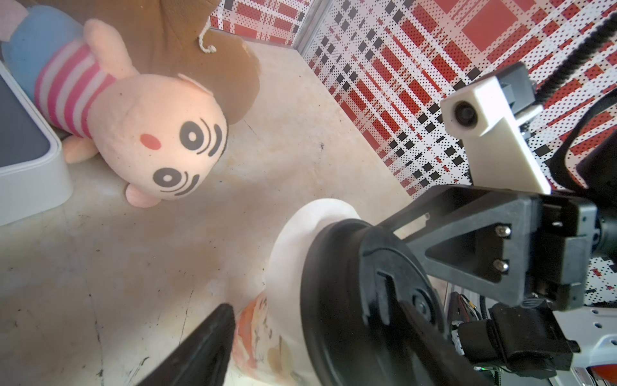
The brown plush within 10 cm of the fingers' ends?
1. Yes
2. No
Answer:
2
